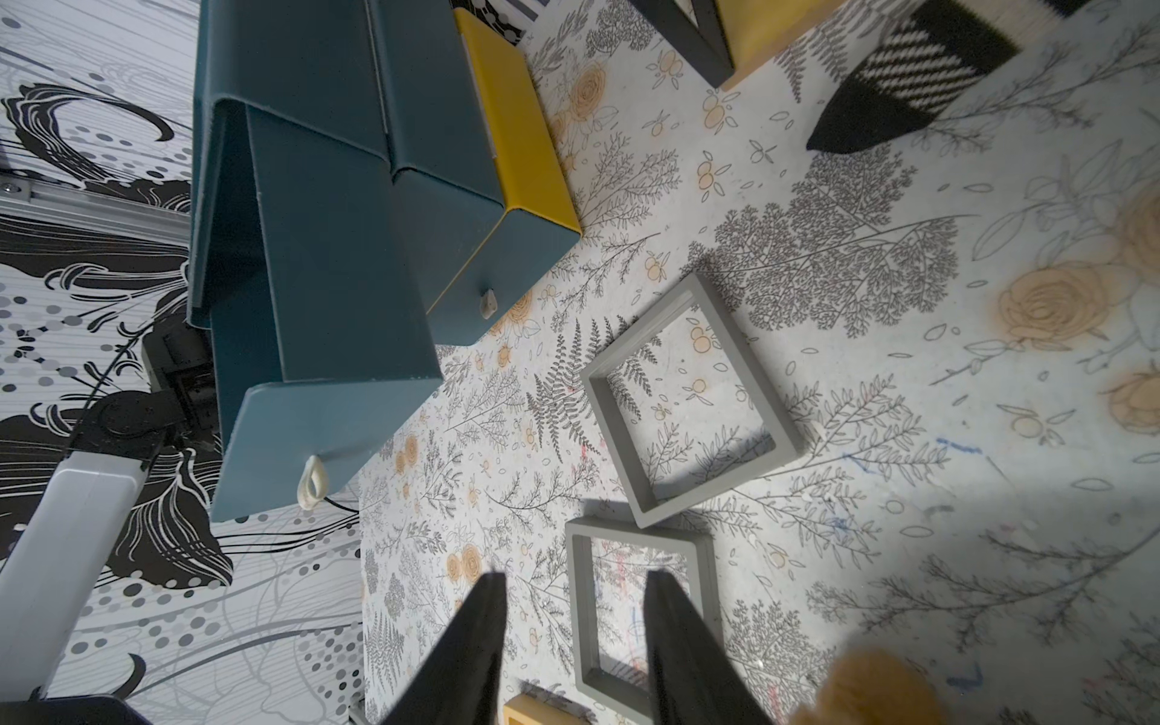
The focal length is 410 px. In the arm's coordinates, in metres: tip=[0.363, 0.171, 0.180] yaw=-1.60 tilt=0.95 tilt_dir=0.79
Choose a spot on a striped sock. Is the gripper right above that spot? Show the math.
Striped sock: at (956, 38)
Going straight down, the gripper lands at: (804, 497)
Offset right in the picture ≈ 0.073 m
Offset up in the picture ≈ 0.172 m
Picture right, in the arm's axes = (cos(yaw), sin(yaw)) = (cos(-1.60), sin(-1.60)) = (-0.029, -1.000)
Picture up, in the arm's axes = (-sin(yaw), cos(yaw)) = (1.000, -0.029)
Move = offset right * picture right + offset up * picture up = 0.073 * (-0.029, -1.000) + 0.172 * (1.000, -0.029) = (0.170, -0.078) m
New position = tip + move = (0.363, 0.171) + (0.170, -0.078) = (0.533, 0.093) m
Length of the move = sqrt(0.170^2 + (-0.078)^2) = 0.187 m
Lined up (within 0.02 m)? 0.187 >= 0.02, so no
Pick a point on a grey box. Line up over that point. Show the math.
Grey box: at (695, 290)
Going straight down, the gripper lands at: (804, 497)
Offset right in the picture ≈ -0.044 m
Offset up in the picture ≈ 0.107 m
Picture right, in the arm's axes = (cos(yaw), sin(yaw)) = (cos(-1.60), sin(-1.60)) = (-0.029, -1.000)
Picture up, in the arm's axes = (-sin(yaw), cos(yaw)) = (1.000, -0.029)
Move = offset right * picture right + offset up * picture up = -0.044 * (-0.029, -1.000) + 0.107 * (1.000, -0.029) = (0.108, 0.041) m
New position = tip + move = (0.363, 0.171) + (0.108, 0.041) = (0.471, 0.212) m
Length of the move = sqrt(0.108^2 + 0.041^2) = 0.116 m
Lined up before moving (within 0.02 m)? 0.116 >= 0.02, so no
